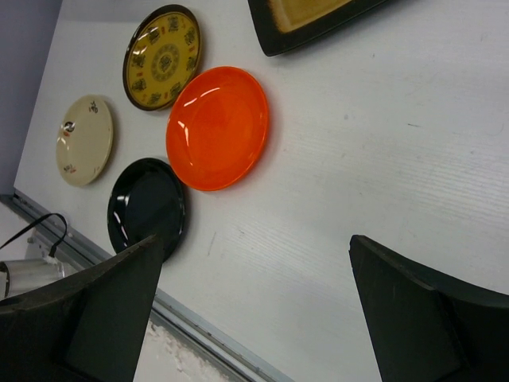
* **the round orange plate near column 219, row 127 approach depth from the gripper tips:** 23cm
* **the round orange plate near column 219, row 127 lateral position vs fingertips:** left 4cm
